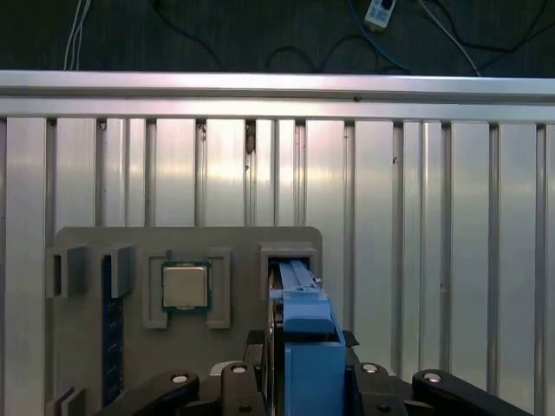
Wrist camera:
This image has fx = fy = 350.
1. How much deeper does the spot at pixel (202, 376) sit in the image than the disk near (309, 333) (meters)? Roughly is fine. Use a full sentence.
Along the optical axis, the spot at pixel (202, 376) lies beyond the disk near (309, 333) by 0.15 meters.
2. Can you tell how far the spot at pixel (14, 342) is from the camera (meters)? Roughly is fine. Use a full sentence.
The distance between the lens and the spot at pixel (14, 342) is 0.27 meters.
3. Let me know whether the spot at pixel (442, 190) is farther from the camera than 0.43 meters. Reply YES or NO.
NO.
4. What is the distance between the camera and the spot at pixel (199, 32) (meters)? Roughly is fine. Use a full sentence.
The z-distance from the camera to the spot at pixel (199, 32) is 1.12 meters.
